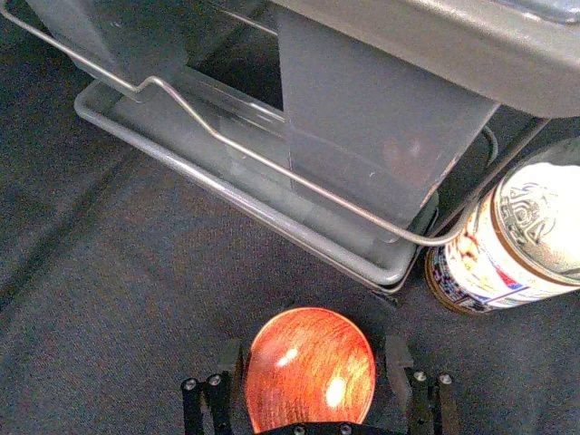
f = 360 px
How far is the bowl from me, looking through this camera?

6.7 in

